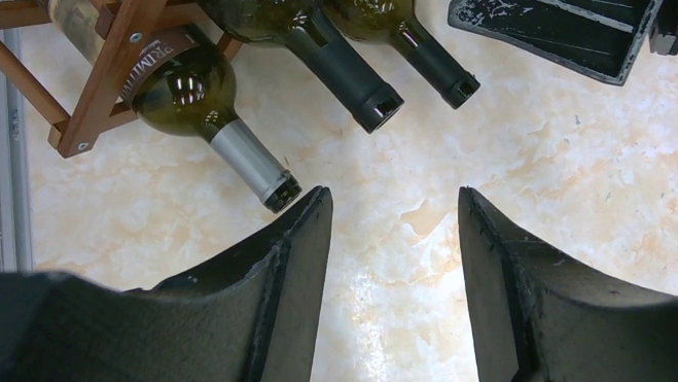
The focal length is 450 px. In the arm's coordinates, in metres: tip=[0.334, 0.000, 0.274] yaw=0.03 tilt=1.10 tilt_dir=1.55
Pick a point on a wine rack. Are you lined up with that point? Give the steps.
Wine rack: at (150, 10)
Going straight down, the gripper lands at: (360, 225)
Gap right in the image ~ -0.125 m
Gap up in the image ~ 0.108 m
Image right, in the arm's axes = (cos(yaw), sin(yaw)) = (cos(0.03), sin(0.03)) = (1.000, 0.030)
Image up, in the arm's axes = (-sin(yaw), cos(yaw)) = (-0.030, 1.000)
Move = gap right * image right + gap up * image up = -0.125 * (1.000, 0.030) + 0.108 * (-0.030, 1.000) = (-0.128, 0.104) m
Target = tip + move = (0.334, 0.000) + (-0.128, 0.104) = (0.206, 0.104) m
Length of the move = sqrt((-0.128)**2 + 0.104**2) = 0.165 m
Lined up (within 0.02 m)? 0.165 >= 0.02, so no
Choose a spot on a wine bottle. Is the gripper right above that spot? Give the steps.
Wine bottle: at (181, 85)
Going straight down, the gripper lands at: (360, 225)
Gap right in the image ~ -0.128 m
Gap up in the image ~ 0.088 m
Image right, in the arm's axes = (cos(yaw), sin(yaw)) = (cos(0.03), sin(0.03)) = (1.000, 0.030)
Image up, in the arm's axes = (-sin(yaw), cos(yaw)) = (-0.030, 1.000)
Move = gap right * image right + gap up * image up = -0.128 * (1.000, 0.030) + 0.088 * (-0.030, 1.000) = (-0.131, 0.084) m
Target = tip + move = (0.334, 0.000) + (-0.131, 0.084) = (0.203, 0.084) m
Length of the move = sqrt((-0.131)**2 + 0.084**2) = 0.156 m
Lined up (within 0.02 m)? 0.156 >= 0.02, so no
